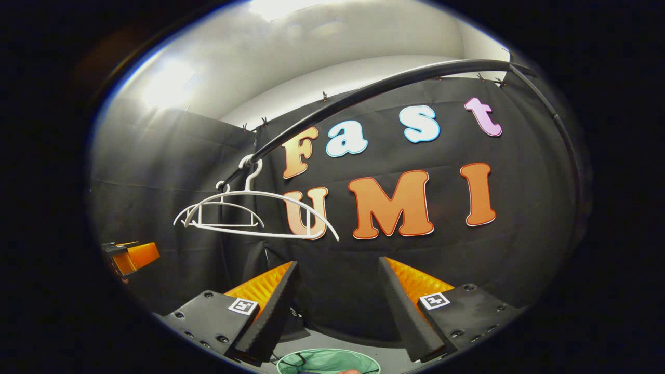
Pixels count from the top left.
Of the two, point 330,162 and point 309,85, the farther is point 309,85.
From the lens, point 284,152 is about one hundred eight centimetres away.
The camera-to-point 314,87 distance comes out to one hundred sixty centimetres.
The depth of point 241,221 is one hundred one centimetres.
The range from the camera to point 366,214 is seventy-eight centimetres.
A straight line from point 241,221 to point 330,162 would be seventy-six centimetres long.
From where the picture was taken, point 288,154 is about one hundred six centimetres away.
